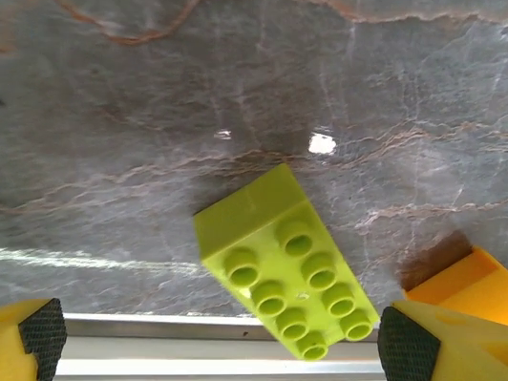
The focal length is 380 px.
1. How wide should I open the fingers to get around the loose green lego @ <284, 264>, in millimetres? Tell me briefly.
The loose green lego @ <284, 264> has a width of 31 mm.
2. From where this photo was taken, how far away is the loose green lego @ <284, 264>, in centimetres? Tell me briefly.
In camera coordinates, the loose green lego @ <284, 264> has a depth of 10.2 cm.
